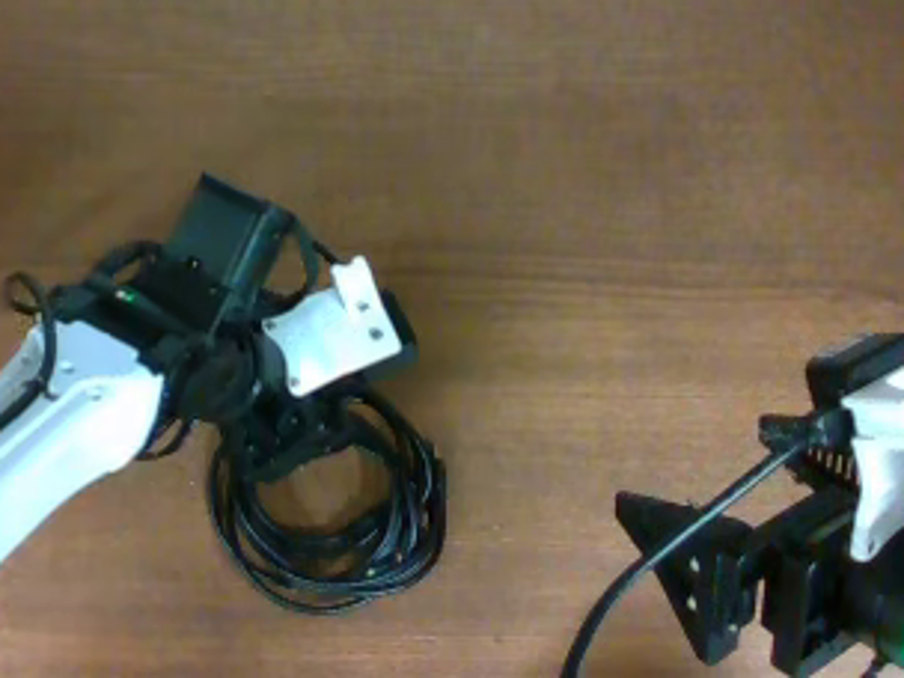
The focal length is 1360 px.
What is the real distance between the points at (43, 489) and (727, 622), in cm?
27.9
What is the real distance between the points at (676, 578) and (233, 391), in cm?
25.3
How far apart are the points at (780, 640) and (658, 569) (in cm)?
6.1
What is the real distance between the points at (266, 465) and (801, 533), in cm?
31.8
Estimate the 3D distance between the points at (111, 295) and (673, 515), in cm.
26.9
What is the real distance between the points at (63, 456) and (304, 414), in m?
0.243
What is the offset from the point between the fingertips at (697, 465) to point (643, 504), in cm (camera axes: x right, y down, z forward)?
-3.6, 1.0, -4.3
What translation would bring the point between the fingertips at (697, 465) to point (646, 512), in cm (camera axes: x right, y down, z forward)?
-3.5, 1.4, -4.4
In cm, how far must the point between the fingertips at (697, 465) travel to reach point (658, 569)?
6.4
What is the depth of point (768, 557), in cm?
54.7
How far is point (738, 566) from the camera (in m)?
0.537
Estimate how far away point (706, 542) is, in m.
0.546
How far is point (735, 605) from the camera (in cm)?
54.6
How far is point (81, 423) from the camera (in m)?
0.557
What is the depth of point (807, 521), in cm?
54.6
